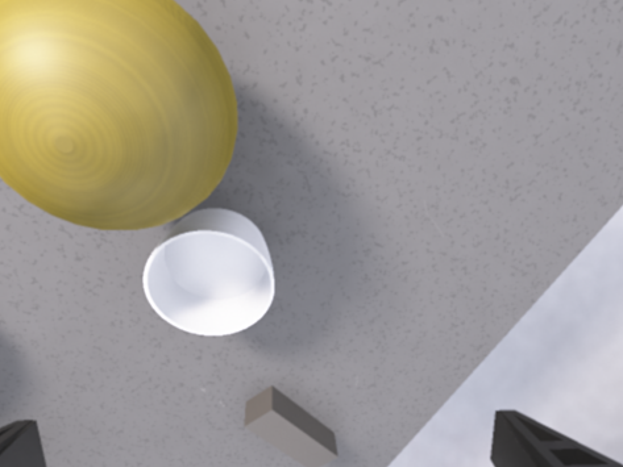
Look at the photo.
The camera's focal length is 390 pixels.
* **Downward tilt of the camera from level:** 62°
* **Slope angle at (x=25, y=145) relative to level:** 12°
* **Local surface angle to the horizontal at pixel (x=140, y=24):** 53°
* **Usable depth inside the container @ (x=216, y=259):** 2.0 centimeters
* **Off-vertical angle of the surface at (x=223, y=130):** 22°
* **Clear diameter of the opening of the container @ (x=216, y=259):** 4.7 centimeters
